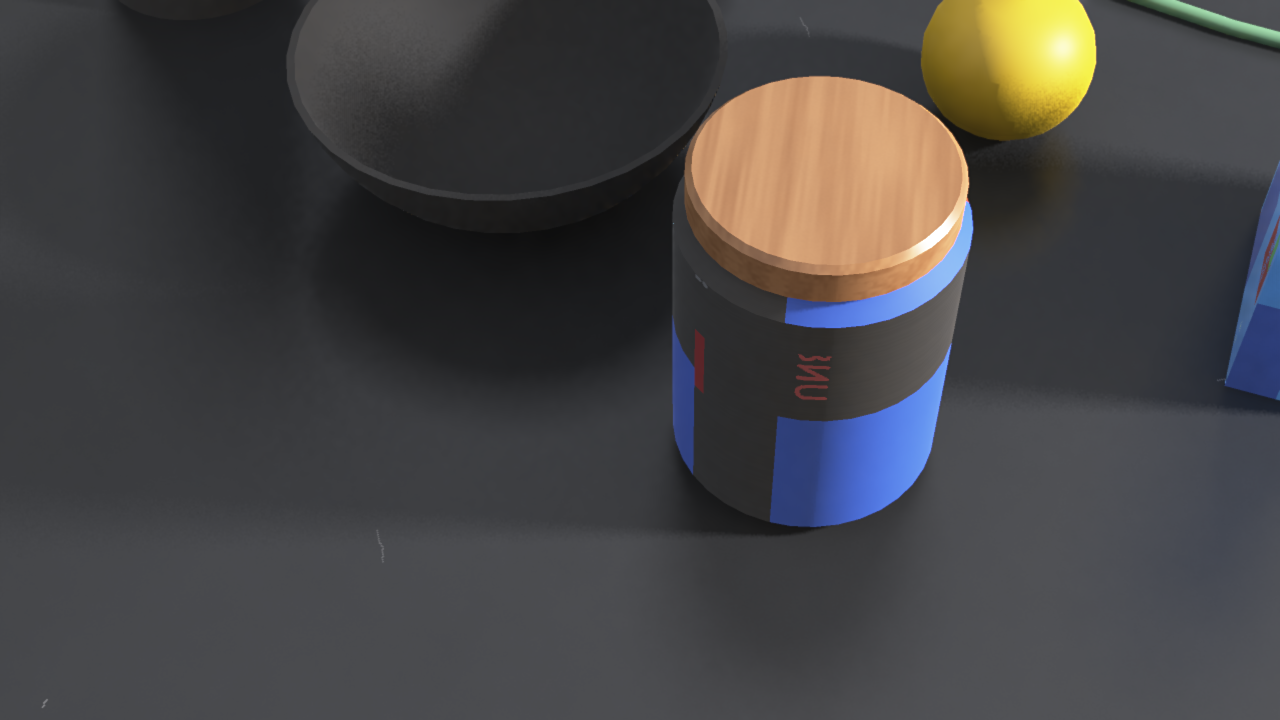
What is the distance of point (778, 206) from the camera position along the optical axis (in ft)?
1.573

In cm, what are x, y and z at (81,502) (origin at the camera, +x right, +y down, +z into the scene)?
(-18.8, 4.8, 57.2)

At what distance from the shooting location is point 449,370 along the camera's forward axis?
1.988 feet

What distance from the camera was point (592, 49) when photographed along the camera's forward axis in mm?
695

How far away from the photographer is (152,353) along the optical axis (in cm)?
61.3

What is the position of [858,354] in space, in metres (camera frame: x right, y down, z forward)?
(0.063, -0.002, 0.487)

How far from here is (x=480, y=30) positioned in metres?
0.699

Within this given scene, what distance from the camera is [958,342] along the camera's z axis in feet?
2.002

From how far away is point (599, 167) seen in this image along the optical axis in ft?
2.180

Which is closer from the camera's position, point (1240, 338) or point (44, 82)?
point (1240, 338)

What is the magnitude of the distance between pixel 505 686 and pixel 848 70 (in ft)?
1.027

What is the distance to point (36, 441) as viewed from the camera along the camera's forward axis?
58.9 centimetres

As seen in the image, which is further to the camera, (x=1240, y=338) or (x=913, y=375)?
(x=1240, y=338)

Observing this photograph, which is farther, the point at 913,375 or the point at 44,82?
the point at 44,82

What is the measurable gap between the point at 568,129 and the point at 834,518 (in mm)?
213

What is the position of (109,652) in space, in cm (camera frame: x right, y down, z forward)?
(-16.7, 9.2, 53.5)

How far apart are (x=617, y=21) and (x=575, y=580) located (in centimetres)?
25.2

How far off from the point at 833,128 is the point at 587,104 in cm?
20.7

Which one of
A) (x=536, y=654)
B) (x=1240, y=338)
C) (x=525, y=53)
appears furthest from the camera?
(x=525, y=53)

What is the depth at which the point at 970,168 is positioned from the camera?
0.667 metres

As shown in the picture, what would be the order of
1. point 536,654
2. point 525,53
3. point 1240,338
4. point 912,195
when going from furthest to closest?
point 525,53
point 1240,338
point 536,654
point 912,195

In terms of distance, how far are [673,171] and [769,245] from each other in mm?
204

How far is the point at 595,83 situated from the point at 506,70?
38 millimetres
